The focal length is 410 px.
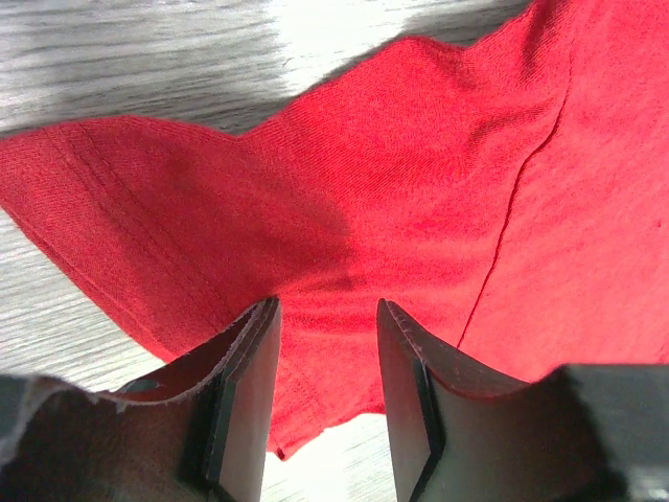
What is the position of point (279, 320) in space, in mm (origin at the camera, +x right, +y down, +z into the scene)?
(-19, 23, 143)

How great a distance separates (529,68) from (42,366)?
0.179m

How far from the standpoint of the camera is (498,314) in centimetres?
21.8

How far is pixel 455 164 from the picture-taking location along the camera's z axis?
14.3 centimetres

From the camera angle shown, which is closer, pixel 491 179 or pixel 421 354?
pixel 421 354

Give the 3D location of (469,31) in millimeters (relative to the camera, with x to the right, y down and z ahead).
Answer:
(40, -65, 120)

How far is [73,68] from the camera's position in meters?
0.085

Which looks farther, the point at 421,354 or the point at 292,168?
the point at 292,168

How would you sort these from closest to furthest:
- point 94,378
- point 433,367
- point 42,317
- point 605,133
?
point 433,367 < point 42,317 < point 94,378 < point 605,133

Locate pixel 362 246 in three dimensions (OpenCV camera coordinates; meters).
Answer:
(0.010, -0.003, 0.150)

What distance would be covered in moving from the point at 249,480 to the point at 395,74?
11.2 centimetres

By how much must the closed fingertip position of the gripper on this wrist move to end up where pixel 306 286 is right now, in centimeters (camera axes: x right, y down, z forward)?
(-0.7, -0.6, 0.1)

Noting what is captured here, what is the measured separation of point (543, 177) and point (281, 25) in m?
0.125

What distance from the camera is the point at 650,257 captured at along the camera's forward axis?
263 millimetres

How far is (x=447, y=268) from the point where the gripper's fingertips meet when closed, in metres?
0.060

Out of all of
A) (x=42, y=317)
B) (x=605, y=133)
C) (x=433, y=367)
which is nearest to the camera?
(x=433, y=367)

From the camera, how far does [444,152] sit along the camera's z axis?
0.140m

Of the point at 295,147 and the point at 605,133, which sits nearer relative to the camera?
the point at 295,147

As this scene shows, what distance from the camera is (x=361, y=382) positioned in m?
0.206

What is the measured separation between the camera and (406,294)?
0.581 feet

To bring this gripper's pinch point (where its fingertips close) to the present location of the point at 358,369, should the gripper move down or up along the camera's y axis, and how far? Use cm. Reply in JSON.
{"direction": "down", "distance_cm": 3.8}

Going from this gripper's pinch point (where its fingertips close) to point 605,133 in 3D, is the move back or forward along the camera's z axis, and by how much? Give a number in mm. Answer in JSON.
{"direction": "forward", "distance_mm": 24}

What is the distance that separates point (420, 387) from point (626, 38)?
0.154 meters

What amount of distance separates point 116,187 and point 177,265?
0.030 metres

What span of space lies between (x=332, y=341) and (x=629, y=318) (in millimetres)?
254

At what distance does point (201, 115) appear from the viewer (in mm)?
102

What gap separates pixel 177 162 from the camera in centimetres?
10.6
